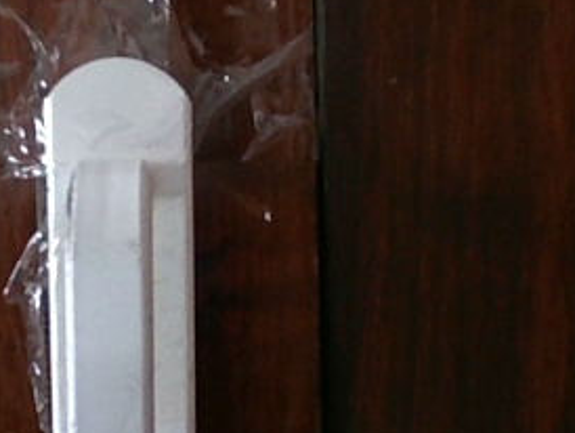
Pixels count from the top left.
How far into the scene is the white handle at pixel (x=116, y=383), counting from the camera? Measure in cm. 13.9cm
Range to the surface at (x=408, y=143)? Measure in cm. 19.0cm
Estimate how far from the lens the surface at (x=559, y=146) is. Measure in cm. 19.5cm
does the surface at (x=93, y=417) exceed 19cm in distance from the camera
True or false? false
